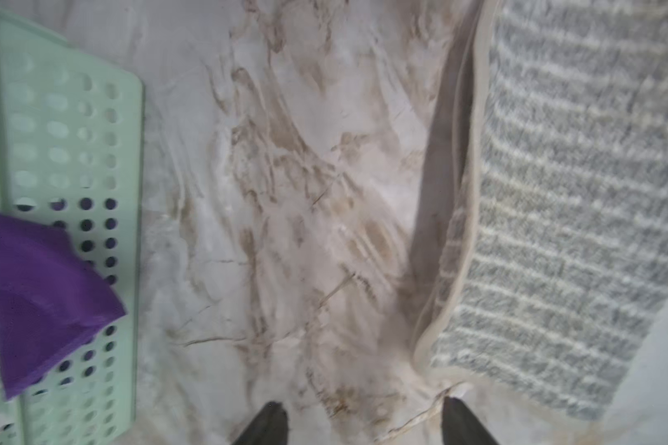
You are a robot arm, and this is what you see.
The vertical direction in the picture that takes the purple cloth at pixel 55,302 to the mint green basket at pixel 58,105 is up.
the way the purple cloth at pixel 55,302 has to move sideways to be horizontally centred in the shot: right.
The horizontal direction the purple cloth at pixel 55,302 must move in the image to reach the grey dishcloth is right.
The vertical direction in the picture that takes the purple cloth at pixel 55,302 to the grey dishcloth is up.
